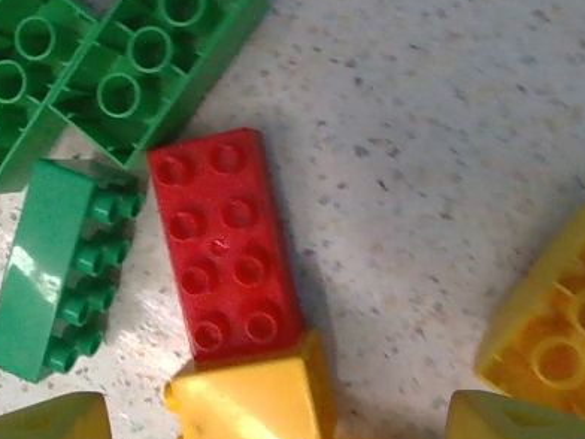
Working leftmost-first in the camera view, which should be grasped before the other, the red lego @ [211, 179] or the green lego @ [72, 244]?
the green lego
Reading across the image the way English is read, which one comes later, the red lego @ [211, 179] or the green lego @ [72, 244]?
the red lego
